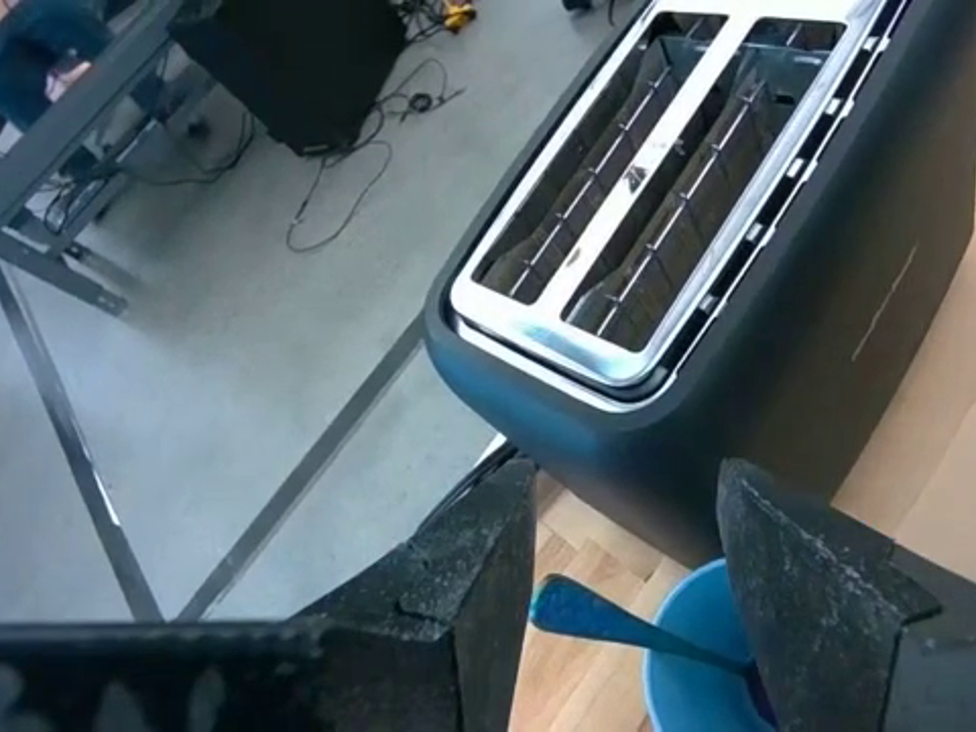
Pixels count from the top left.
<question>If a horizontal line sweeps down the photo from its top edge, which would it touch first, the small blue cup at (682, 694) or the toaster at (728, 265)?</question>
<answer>The toaster</answer>
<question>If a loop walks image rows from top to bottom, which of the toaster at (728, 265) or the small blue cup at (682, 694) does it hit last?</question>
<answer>The small blue cup</answer>
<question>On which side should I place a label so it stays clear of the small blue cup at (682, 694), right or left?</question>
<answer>Left</answer>
